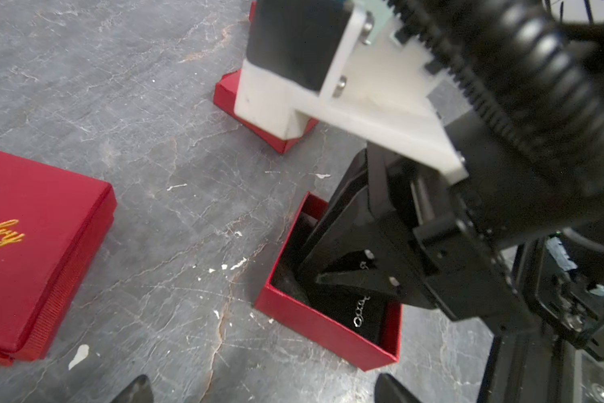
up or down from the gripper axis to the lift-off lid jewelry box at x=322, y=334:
Down
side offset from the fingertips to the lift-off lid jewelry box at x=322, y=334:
Right by 36 millimetres
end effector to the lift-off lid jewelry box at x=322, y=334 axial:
57 millimetres
